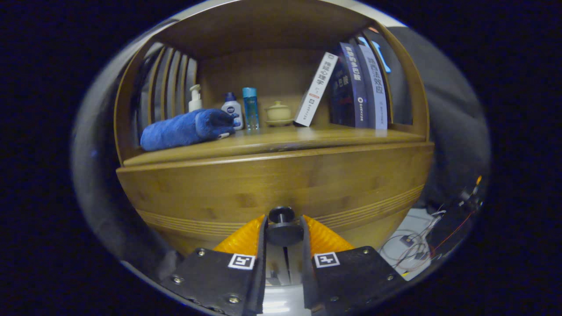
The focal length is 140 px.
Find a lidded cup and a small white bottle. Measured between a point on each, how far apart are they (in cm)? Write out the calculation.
Lidded cup: at (279, 113), depth ≈ 35.7 cm
Small white bottle: at (231, 109), depth ≈ 37.2 cm
Offset in the image plane ≈ 14.2 cm
Depth offset = 37.2 - 35.7 = 1.5 cm
Total distance = √(offset in the image plane² + depth offset²) = √(14.2² + 1.5²) = 14.3 cm
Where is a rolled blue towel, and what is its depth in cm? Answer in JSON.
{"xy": [186, 128], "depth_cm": 17.6}
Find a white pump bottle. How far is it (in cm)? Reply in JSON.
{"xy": [195, 98], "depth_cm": 31.9}
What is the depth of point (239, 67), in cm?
38.1
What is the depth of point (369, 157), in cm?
14.1
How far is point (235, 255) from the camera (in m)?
0.07
